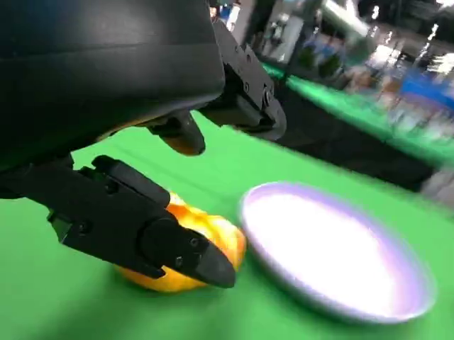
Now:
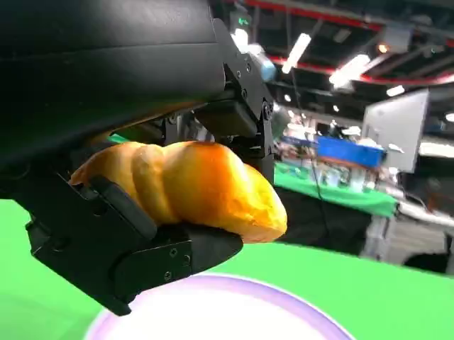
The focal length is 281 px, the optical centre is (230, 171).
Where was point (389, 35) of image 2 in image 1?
out of view
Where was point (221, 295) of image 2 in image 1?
[314, 203]
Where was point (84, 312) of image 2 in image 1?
[227, 194]
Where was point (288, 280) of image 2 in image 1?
[358, 203]
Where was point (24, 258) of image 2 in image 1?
[171, 153]
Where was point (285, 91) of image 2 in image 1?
[376, 1]
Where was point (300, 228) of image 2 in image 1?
[365, 162]
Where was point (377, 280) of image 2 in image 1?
[433, 218]
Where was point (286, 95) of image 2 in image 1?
[376, 7]
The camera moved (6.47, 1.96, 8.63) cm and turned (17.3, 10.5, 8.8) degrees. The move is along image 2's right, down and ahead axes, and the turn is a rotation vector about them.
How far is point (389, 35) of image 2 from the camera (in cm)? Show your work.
Same point in image 1: out of view, so can't triangulate
Estimated depth ≈ 395.6 cm
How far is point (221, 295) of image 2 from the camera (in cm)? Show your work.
Same point in image 1: (314, 203)
Lens distortion: small
Corrected for the turn = (314, 203) rotated by (-17.3, -10.5, -8.8) degrees = (275, 281)
Parallax in x = 275 - 221 = 54 px
Pixels from centre = 275 - 230 = 45 px
Depth = (focal length * move right - pixels from centre * move ahead) / parallax = (281 * 6.47 - 45 * 8.63) / 54 = (1818.07 - 388.35) / 54 = 1429.72 / 54 = 26.5 cm
